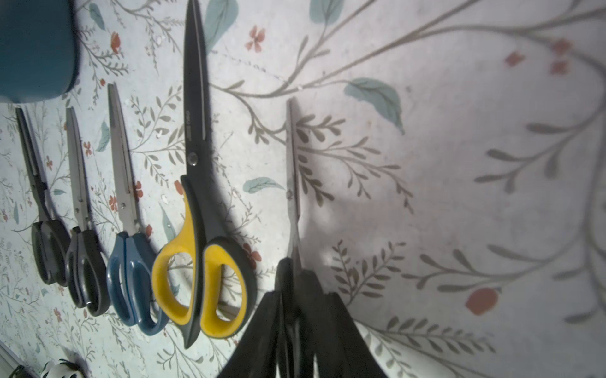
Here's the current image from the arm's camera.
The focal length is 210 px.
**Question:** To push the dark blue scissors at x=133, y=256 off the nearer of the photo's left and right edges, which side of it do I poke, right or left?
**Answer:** Right

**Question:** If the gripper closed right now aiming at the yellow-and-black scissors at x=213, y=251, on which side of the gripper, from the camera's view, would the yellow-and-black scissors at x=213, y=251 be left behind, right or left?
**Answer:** Left

